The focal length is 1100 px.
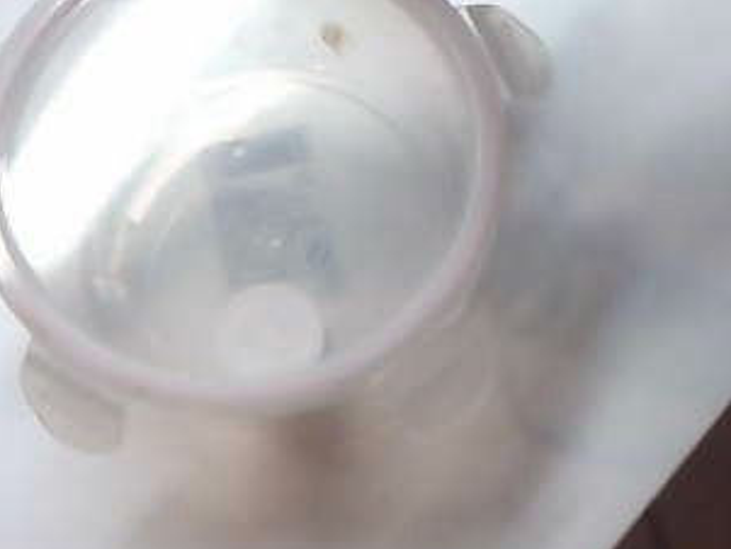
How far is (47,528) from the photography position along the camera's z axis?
14.37 inches

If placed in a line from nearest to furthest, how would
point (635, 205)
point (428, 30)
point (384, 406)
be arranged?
1. point (428, 30)
2. point (384, 406)
3. point (635, 205)

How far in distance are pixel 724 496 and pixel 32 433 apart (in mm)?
924

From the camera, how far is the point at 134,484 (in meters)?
0.37

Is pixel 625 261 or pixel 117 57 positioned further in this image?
pixel 625 261

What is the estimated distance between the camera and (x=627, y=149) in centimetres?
44.1

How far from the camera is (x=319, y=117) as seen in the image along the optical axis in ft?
1.26

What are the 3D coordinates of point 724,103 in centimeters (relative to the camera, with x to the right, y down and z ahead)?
(14.9, -7.1, 45.3)

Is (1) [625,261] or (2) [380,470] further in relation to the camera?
(1) [625,261]

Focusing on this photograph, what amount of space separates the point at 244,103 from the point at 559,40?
0.15 m

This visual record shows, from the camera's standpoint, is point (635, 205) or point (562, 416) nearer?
point (562, 416)

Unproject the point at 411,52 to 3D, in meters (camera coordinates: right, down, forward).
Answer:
(0.015, -0.072, 0.356)

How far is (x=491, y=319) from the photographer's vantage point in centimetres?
40.5

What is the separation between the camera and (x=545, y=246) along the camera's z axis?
42.0 centimetres

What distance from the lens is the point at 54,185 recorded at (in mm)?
344

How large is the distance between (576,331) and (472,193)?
0.324 feet

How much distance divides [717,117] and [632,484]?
16.3 centimetres

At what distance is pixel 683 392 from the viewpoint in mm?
396

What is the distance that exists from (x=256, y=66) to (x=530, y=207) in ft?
0.40

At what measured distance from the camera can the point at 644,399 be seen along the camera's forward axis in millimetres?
394

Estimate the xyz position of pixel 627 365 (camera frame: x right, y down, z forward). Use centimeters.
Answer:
(9.6, 3.3, 40.0)

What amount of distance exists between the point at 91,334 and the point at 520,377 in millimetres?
155

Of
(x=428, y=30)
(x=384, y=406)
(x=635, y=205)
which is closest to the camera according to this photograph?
(x=428, y=30)
